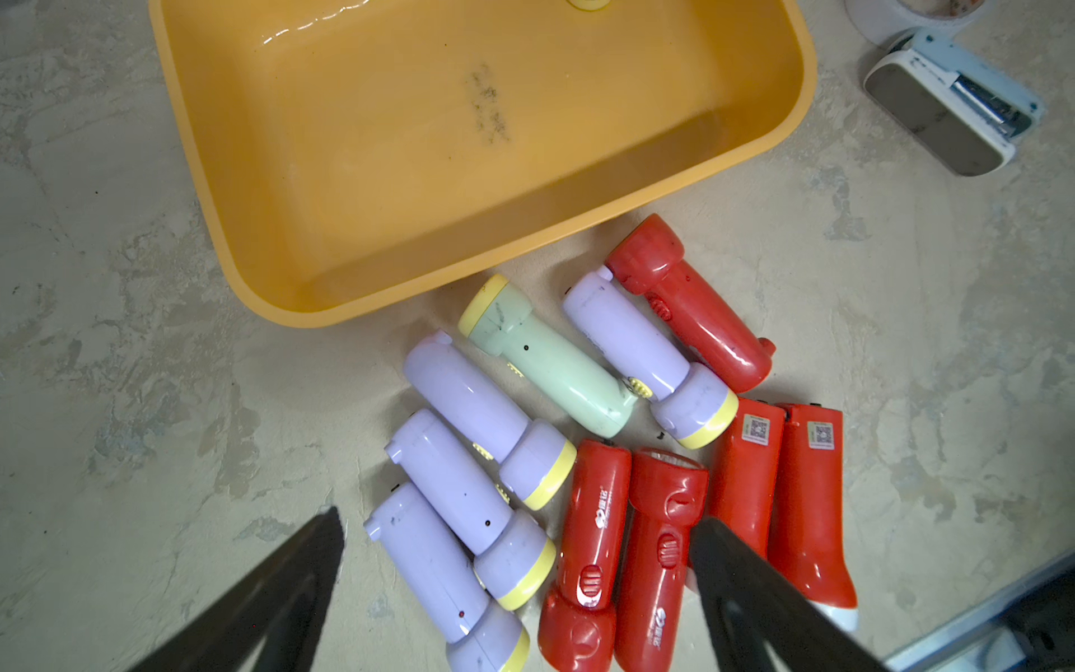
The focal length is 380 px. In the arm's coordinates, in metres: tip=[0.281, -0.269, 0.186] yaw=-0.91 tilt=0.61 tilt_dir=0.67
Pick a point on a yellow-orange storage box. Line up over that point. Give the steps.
Yellow-orange storage box: at (465, 146)
Spot straight below the gripper: (523, 450)
Gap right in the picture ≈ -0.042 m
Gap up in the picture ≈ 0.200 m
Picture right, in the arm's axes = (cos(yaw), sin(yaw)) = (cos(-0.91), sin(-0.91)) = (0.614, -0.790)
Picture up, in the arm's axes = (-sin(yaw), cos(yaw)) = (0.790, 0.614)
Move = gap right * picture right + gap up * picture up = -0.042 * (0.614, -0.790) + 0.200 * (0.790, 0.614) = (0.132, 0.156) m
New position = tip + move = (0.281, -0.269) + (0.132, 0.156) = (0.413, -0.113) m
Length of the move = sqrt(0.132^2 + 0.156^2) = 0.204 m
Lined up to begin with (within 0.02 m)? 0.204 >= 0.02, so no
